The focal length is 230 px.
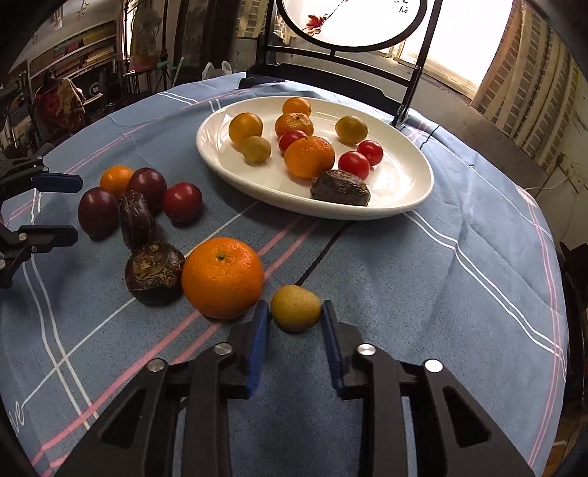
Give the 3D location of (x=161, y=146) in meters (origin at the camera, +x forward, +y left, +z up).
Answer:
(0.218, 0.163, 0.125)

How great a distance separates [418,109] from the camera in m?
0.784

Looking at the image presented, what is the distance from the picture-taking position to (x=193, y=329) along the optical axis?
11.6cm

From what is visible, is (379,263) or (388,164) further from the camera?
(388,164)

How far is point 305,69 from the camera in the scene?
14.59 inches

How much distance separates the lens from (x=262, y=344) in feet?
0.315

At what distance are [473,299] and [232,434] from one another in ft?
0.690

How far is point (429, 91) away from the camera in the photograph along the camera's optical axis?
0.693 meters

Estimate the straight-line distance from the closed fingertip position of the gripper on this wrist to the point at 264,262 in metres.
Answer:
0.041

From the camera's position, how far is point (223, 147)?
8.34 inches

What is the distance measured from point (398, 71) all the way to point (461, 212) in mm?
955

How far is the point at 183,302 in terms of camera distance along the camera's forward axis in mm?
124

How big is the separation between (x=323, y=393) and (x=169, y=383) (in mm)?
79

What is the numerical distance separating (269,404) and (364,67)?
49.0 cm

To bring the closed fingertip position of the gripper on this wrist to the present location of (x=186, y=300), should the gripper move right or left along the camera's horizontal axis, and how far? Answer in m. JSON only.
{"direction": "left", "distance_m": 0.068}

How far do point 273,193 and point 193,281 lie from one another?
7.3 centimetres

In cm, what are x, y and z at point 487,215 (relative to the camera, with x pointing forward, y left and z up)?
(24.2, -28.2, 5.0)

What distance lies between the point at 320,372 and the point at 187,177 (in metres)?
0.197

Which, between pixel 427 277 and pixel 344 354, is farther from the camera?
pixel 427 277

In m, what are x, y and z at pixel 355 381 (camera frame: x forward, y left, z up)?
(0.066, -0.021, -0.045)

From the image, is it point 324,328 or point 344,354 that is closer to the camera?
point 344,354

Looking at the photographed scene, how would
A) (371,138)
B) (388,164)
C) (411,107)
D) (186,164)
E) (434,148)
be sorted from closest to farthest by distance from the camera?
(186,164) < (388,164) < (371,138) < (434,148) < (411,107)

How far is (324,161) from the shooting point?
0.175 metres

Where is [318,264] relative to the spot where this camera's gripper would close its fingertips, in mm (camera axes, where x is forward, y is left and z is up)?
(23, -14, 27)

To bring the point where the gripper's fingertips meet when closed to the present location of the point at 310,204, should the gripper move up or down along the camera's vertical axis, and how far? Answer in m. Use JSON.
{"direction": "up", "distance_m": 0.065}

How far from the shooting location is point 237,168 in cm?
19.6

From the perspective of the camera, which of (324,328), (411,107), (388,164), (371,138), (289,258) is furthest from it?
(411,107)
